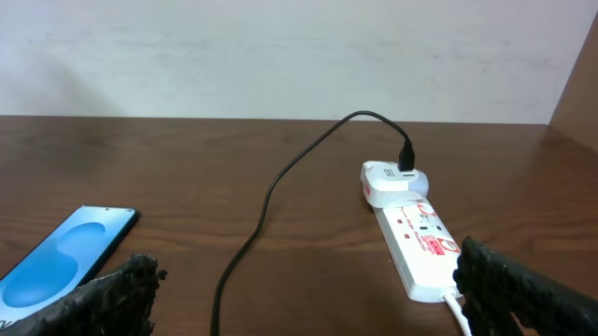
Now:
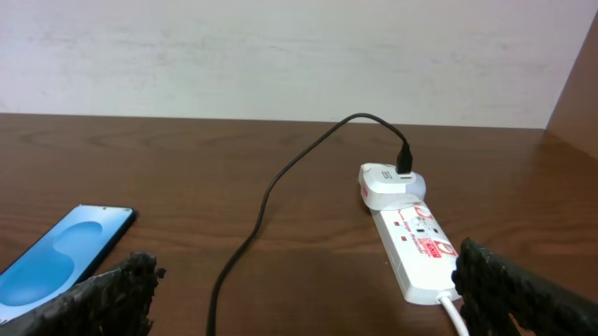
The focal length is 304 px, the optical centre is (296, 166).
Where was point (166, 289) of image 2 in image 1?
[169, 290]
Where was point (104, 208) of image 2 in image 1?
[106, 209]
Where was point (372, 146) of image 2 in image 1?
[374, 143]
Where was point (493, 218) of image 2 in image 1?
[497, 215]
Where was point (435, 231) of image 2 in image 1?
[439, 228]
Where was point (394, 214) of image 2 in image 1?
[397, 211]
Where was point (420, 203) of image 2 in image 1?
[423, 200]
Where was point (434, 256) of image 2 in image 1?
[438, 253]
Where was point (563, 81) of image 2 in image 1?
[566, 76]
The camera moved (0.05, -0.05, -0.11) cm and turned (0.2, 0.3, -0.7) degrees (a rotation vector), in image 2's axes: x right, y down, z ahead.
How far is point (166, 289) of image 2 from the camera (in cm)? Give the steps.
Match in image 1: (169, 290)
Lens distortion: small
Corrected for the turn = (169, 290) rotated by (-0.2, -0.3, 0.7) degrees = (165, 290)
Parallax in x = 165 − 166 = -1 px, too small to triangulate
Depth ≈ 27.5 cm
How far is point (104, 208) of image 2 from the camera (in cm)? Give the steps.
Match in image 1: (106, 209)
Lens distortion: small
Corrected for the turn = (106, 209) rotated by (-0.2, -0.3, 0.7) degrees = (103, 208)
Parallax in x = 103 − 104 = -1 px, too small to triangulate
Depth ≈ 35.2 cm
